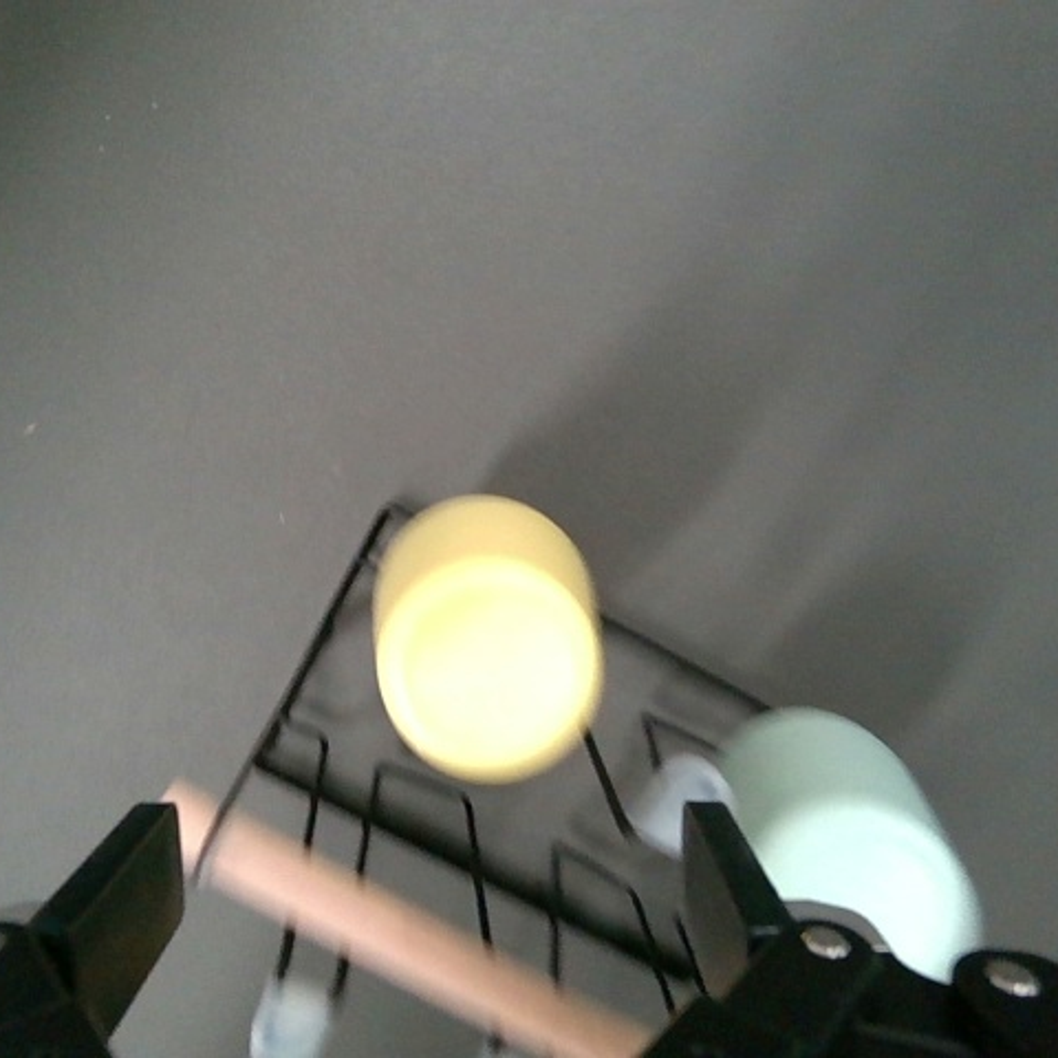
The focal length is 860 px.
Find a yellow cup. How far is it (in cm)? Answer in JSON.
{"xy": [488, 605], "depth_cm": 21.3}
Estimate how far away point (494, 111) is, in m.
0.338
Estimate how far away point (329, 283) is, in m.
0.348
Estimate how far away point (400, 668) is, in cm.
21.6
